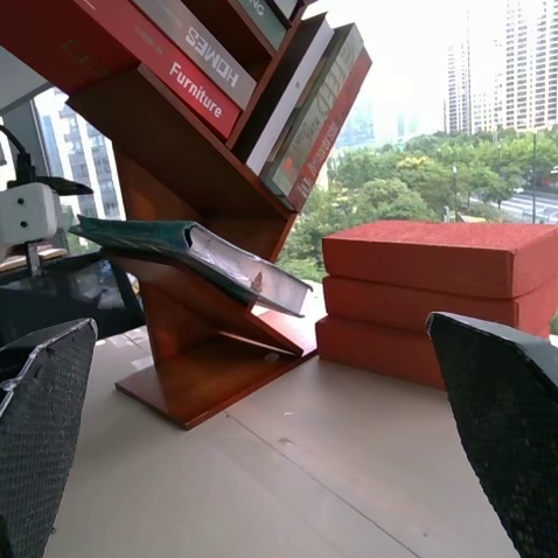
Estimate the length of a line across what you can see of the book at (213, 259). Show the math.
Physical size ≈ 19.6 cm
Edge pixels: (114, 220), (305, 296)
Size in the image = √((305 − 114)² + (296 − 220)²) = 206 px
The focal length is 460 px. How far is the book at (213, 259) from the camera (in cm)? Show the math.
Distance from the camera = focal length × physical size ÷ size in the image = 460 × 19.6 ÷ 206 = 43.8 cm
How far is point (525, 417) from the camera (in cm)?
6.9
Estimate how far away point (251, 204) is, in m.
0.54
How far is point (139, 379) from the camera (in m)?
0.58
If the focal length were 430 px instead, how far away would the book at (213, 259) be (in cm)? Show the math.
Distance from the camera = focal length × physical size ÷ size in the image = 430 × 19.6 ÷ 206 = 40.9 cm
